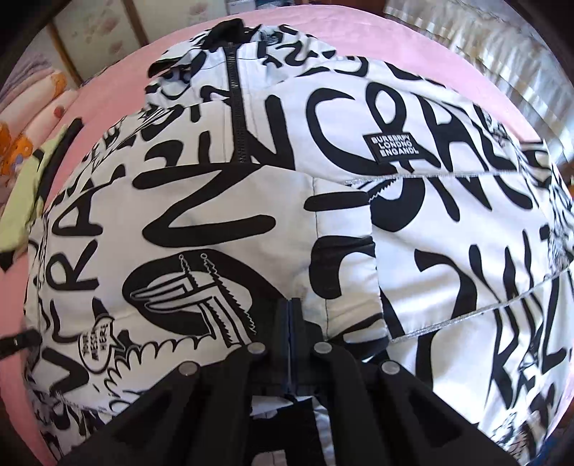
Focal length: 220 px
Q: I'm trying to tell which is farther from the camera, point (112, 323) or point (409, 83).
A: Point (409, 83).
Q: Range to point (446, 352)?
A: Around 86 mm.
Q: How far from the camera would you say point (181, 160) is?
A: Around 149 mm.
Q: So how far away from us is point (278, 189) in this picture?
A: Around 129 mm.
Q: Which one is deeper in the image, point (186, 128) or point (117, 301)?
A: Point (186, 128).
